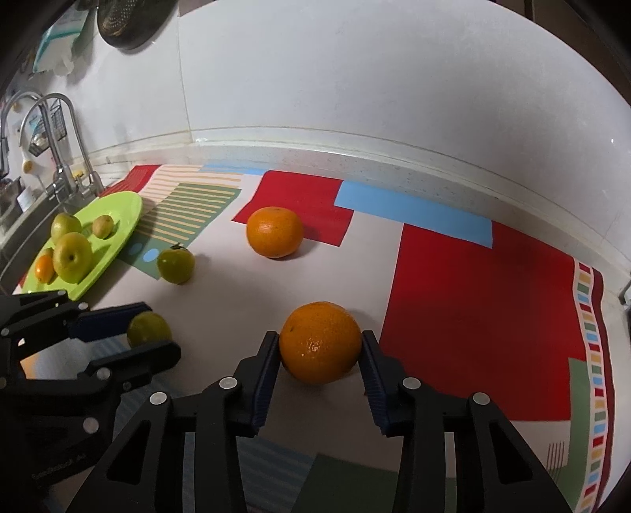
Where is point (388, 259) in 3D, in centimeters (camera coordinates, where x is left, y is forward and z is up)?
(-5.4, 18.3, 0.9)

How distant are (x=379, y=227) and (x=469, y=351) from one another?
0.127 m

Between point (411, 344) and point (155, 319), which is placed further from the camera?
point (411, 344)

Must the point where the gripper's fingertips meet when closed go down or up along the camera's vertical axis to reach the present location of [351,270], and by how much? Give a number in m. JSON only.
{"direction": "up", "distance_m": 0.037}

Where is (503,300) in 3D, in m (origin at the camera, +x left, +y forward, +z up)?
(-0.144, 0.149, -0.023)

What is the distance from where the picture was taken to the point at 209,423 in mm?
57

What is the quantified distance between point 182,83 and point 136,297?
0.928ft

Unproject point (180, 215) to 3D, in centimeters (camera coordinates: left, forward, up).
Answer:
(14.6, 22.3, 5.9)

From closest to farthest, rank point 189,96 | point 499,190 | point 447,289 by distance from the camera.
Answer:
point 447,289 < point 499,190 < point 189,96

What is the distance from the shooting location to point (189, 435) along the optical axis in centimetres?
9.3

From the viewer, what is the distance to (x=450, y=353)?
0.424 feet

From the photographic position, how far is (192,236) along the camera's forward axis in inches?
7.89

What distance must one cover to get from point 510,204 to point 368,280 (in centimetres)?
17.7

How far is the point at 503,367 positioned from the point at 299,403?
0.438 ft

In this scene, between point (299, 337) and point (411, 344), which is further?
point (411, 344)

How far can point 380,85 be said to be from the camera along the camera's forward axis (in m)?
0.171

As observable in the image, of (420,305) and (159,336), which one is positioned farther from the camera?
(420,305)

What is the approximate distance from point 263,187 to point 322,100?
0.112m

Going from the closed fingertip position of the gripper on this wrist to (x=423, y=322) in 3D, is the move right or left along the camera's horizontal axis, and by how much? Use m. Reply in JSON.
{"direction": "right", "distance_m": 0.067}

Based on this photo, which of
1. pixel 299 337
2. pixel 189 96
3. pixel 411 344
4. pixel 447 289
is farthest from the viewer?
pixel 189 96

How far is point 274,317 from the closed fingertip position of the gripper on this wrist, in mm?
36

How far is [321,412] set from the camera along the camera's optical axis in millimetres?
110

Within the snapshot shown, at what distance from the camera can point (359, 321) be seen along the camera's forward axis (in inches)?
5.84

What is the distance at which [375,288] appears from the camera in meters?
0.165

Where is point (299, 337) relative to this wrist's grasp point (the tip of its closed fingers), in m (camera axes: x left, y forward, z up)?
(0.009, -0.028, 0.008)

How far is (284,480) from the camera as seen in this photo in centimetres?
8.5

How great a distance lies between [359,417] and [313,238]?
138 mm
